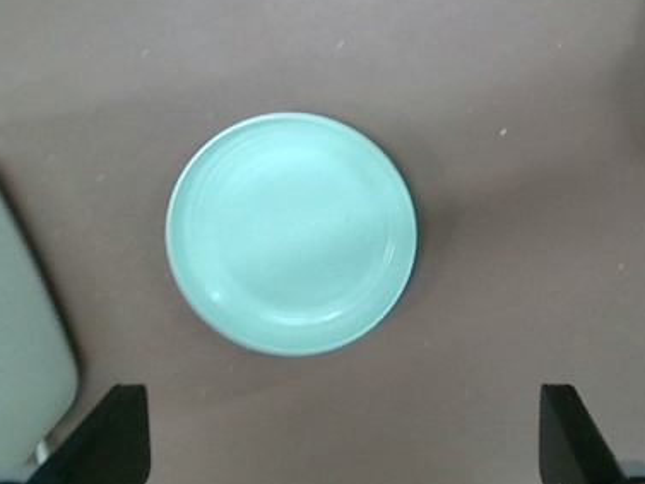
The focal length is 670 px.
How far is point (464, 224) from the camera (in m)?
0.553
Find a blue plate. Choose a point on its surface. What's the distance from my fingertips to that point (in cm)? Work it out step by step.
Where the fingertips would meet: at (347, 397), depth ≈ 16.4 cm
Blue plate: at (289, 218), depth ≈ 54.4 cm
Ahead = object depth - fingertip depth = 54.4 - 16.4 = 38.0 cm
Right of the fingertips ≈ -7.1 cm
Down from the fingertips ≈ -0.4 cm
Distance = sqrt(ahead^2 + right^2 + down^2) = sqrt(38.0^2 + (-7.1)^2 + (-0.4)^2) = 38.7 cm
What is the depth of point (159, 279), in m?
0.557
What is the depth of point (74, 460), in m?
0.116
